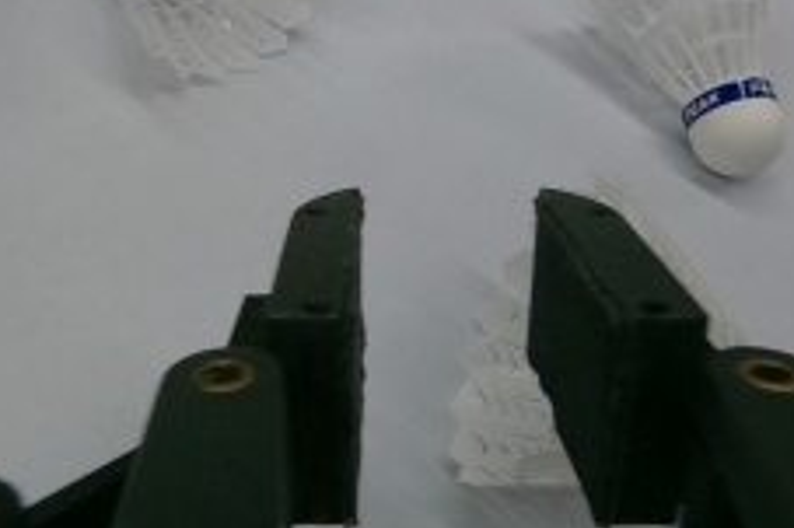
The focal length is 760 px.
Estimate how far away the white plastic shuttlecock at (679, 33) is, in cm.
22.4
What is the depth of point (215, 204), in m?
0.196
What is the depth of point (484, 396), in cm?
16.8
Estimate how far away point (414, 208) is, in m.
0.203
